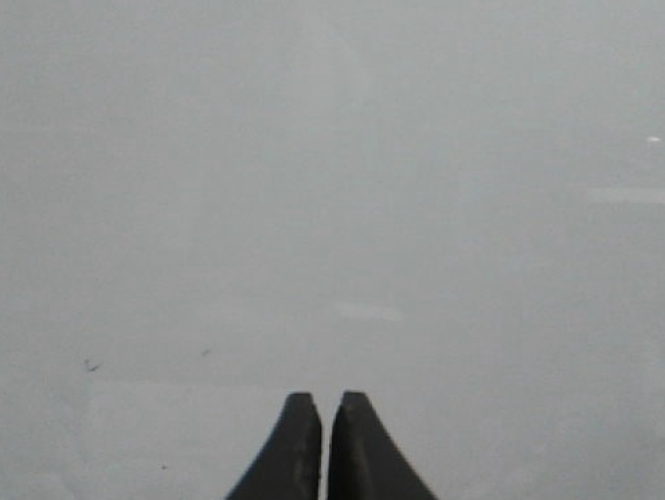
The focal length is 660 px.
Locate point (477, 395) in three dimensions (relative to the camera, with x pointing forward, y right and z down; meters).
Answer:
(0.244, 0.053, 0.054)

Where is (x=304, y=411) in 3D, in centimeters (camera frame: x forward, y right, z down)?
(10.3, -0.4, 2.5)

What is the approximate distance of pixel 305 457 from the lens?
3.50 inches

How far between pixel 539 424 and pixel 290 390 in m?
0.09

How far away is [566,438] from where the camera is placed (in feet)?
0.81

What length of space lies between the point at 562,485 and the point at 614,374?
0.153 feet

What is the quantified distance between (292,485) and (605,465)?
0.687 feet

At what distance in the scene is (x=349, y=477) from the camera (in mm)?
87

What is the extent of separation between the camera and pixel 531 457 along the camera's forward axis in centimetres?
24.2

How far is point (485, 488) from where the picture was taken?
23.6 cm

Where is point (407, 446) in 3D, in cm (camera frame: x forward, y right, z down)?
(23.6, 2.7, 7.0)

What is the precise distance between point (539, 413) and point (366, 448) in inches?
6.81

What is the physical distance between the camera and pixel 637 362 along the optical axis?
259 millimetres

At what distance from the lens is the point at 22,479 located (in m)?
0.20

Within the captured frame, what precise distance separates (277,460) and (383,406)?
0.15 metres

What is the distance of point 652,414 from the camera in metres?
0.26

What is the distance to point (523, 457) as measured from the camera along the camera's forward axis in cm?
24.1
